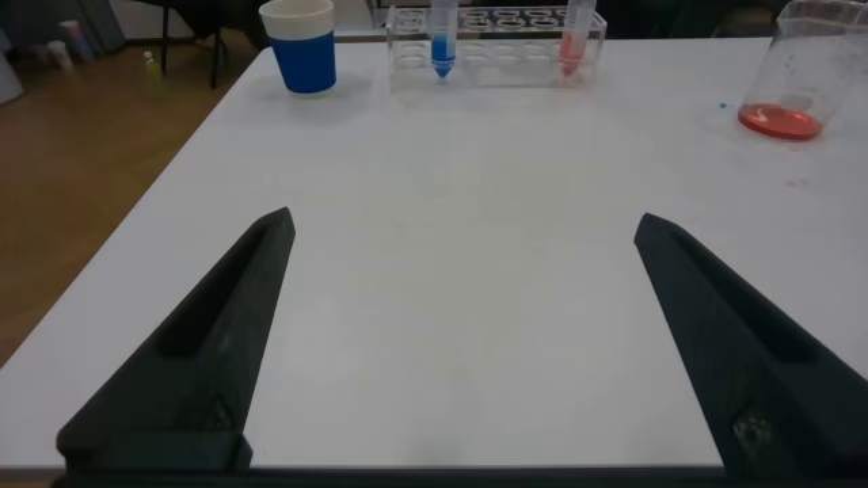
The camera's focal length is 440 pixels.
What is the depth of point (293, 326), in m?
0.271
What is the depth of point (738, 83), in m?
0.515
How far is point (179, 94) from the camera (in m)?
2.202
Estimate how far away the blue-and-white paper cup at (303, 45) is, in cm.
46.2
